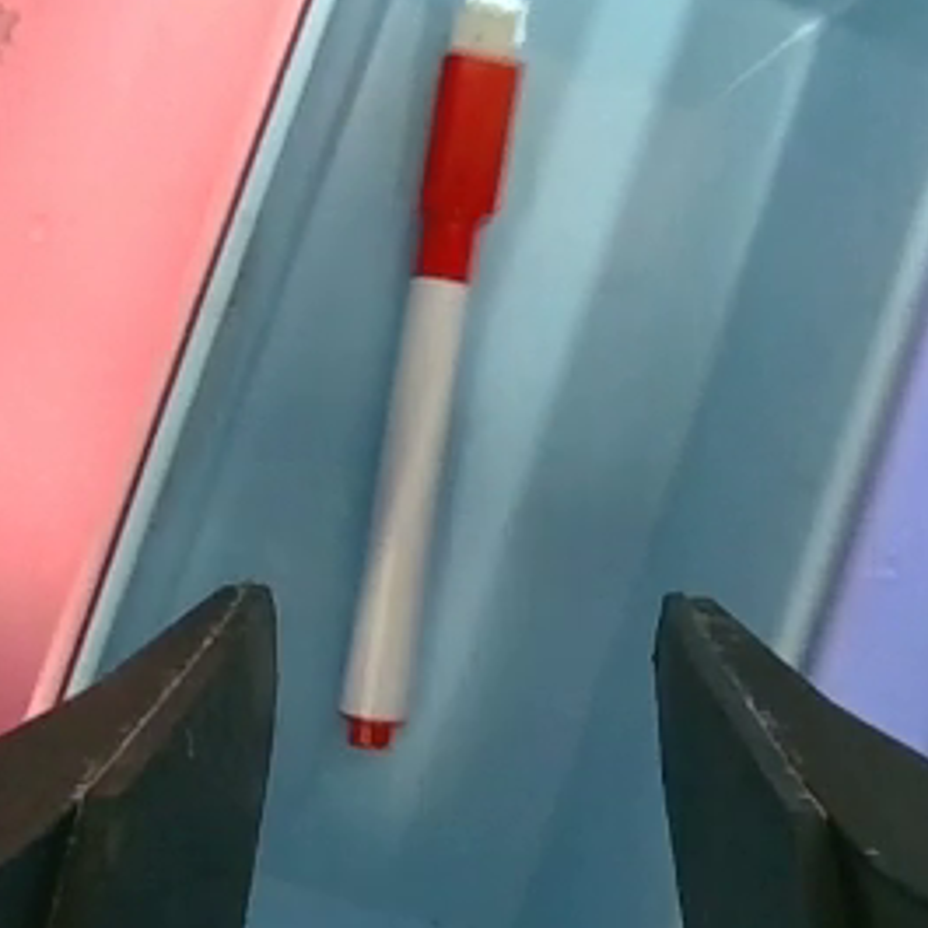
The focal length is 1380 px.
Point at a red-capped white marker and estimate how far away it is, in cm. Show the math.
Pixel: (474, 96)
Opposite edges: (367, 749), (492, 3)
Span in the image = √((492 - 367)² + (749 - 3)²) = 756 px
True span ≈ 11.6 cm
Distance from the camera = focal length · true span / span in the image = 1380 · 11.6 / 756 = 21.2 cm
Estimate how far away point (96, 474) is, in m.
0.21
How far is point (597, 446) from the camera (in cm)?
21.9
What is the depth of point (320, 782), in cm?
21.6
